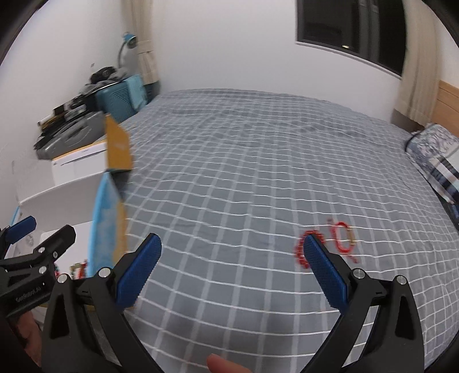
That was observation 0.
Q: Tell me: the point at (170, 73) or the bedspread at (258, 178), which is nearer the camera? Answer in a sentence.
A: The closer one is the bedspread at (258, 178).
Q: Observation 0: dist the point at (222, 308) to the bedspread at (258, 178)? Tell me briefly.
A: ~32.7 cm
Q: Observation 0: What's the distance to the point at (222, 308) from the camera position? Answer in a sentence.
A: Its depth is about 22.0 cm.
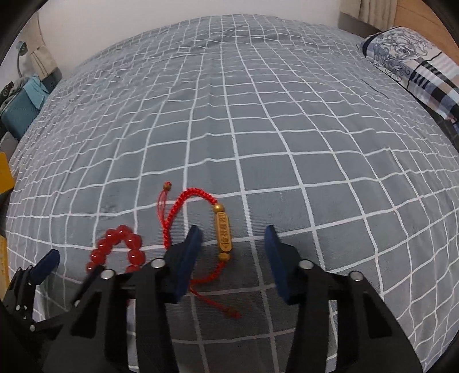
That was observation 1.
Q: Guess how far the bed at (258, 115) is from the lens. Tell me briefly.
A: Approximately 20.5 cm.
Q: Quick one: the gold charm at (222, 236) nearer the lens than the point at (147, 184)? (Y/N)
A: Y
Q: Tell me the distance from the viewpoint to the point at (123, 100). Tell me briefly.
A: Roughly 27.6 cm.
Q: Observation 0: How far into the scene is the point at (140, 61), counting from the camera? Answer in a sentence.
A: The camera is 83.9 cm from the point at (140, 61).
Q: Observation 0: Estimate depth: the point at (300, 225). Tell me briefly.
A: 33.5 cm.
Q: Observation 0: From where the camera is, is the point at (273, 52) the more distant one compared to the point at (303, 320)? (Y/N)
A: Y
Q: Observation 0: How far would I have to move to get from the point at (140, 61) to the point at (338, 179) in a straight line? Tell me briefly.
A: Roughly 130.9 cm in a straight line.
